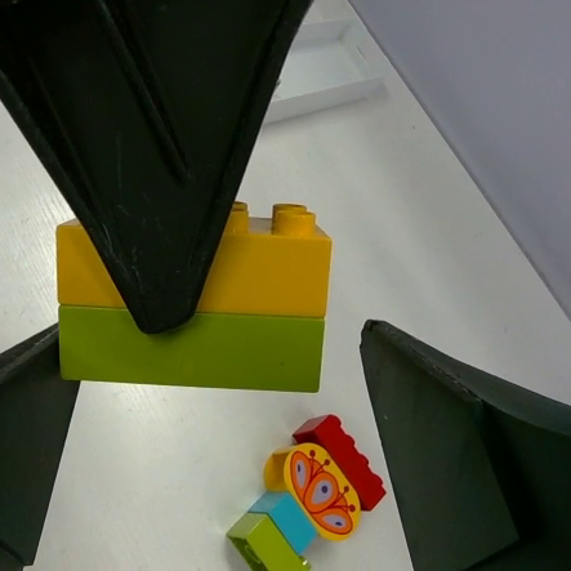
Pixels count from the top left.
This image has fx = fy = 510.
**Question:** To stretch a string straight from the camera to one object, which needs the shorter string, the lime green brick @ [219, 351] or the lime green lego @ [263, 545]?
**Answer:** The lime green brick.

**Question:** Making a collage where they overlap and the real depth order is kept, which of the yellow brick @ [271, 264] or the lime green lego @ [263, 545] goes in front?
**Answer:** The yellow brick.

